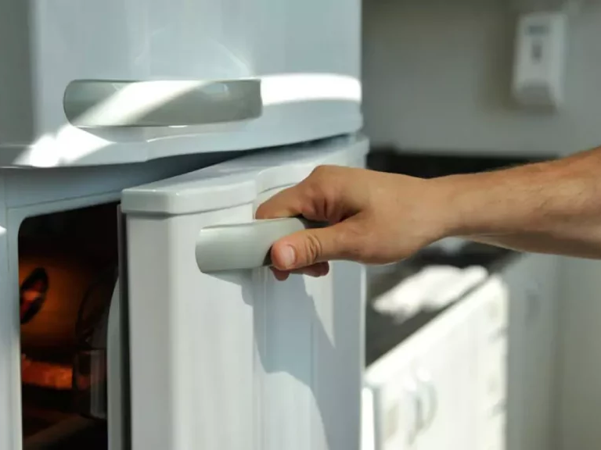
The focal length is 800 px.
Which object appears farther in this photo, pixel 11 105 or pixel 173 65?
pixel 173 65

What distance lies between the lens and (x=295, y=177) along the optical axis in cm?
62

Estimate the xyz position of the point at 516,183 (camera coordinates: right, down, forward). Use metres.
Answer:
(0.19, -0.04, 0.70)

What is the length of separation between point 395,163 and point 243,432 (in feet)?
3.81

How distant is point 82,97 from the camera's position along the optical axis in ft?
1.47

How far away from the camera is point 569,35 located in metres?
1.49

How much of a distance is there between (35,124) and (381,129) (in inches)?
51.4

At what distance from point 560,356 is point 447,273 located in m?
0.42

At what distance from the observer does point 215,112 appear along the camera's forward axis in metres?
0.53

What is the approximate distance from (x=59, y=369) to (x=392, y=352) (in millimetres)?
427

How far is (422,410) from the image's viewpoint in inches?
36.0

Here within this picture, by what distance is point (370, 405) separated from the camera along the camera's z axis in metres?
0.83

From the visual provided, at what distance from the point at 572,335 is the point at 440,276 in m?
0.42

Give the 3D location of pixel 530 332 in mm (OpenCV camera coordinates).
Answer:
(394, 185, 1386)

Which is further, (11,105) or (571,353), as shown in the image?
(571,353)

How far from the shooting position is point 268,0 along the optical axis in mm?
621

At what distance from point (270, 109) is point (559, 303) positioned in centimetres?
108

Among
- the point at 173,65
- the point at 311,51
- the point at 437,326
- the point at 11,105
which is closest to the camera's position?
the point at 11,105

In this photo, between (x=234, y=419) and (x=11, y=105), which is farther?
(x=234, y=419)

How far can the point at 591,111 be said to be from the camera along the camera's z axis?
1486 mm

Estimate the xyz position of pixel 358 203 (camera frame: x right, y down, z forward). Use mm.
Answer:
(43, -16, 597)

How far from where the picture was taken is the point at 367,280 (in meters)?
1.27

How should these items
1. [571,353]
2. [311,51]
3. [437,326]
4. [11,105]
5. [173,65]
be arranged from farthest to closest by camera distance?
[571,353], [437,326], [311,51], [173,65], [11,105]
